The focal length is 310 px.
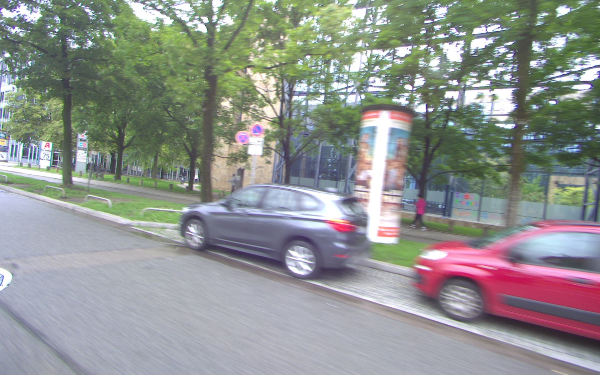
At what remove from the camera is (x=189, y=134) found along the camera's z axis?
20.7 m

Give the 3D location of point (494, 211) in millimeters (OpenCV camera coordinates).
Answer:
(14208, 1108, 22651)

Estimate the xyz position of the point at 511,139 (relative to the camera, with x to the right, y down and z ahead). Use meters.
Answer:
(5.03, -1.31, 7.38)

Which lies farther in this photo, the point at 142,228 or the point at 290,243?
the point at 142,228

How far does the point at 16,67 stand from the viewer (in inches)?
630

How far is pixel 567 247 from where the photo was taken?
15.9 feet

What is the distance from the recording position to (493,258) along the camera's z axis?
418 centimetres

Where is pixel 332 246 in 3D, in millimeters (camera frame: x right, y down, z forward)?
(516, 817, 5173)

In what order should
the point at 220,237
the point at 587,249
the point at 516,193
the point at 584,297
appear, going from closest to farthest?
1. the point at 584,297
2. the point at 587,249
3. the point at 220,237
4. the point at 516,193

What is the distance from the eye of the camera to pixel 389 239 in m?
8.63

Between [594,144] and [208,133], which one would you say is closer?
[208,133]

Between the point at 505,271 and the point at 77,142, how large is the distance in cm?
3994

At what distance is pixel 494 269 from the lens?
411 centimetres

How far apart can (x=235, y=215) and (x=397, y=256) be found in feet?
12.9

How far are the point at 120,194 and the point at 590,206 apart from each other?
2893cm

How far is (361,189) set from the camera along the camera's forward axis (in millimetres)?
8843

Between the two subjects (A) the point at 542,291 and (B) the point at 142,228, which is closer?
(A) the point at 542,291

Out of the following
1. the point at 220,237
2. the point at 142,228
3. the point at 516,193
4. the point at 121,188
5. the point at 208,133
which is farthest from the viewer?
the point at 121,188

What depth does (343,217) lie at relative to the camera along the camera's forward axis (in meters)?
5.20

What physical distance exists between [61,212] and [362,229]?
360 inches

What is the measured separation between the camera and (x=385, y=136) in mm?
8501

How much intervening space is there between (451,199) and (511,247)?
21588 mm

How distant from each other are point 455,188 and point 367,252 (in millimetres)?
20939
